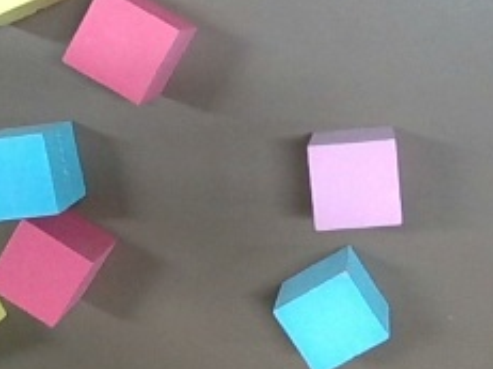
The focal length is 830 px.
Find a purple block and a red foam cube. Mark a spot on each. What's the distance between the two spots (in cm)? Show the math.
Purple block: pixel (353, 163), depth ~ 55.5 cm
Red foam cube: pixel (50, 261), depth ~ 58.7 cm
Offset across the image ~ 22.6 cm
Depth offset = 58.7 - 55.5 = 3.2 cm
Straight-line distance = sqrt(offset across the image**2 + depth offset**2) = sqrt(22.6**2 + 3.2**2) = 22.8 cm
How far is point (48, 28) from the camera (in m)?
0.615
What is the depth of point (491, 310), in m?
0.632
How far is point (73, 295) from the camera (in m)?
0.597
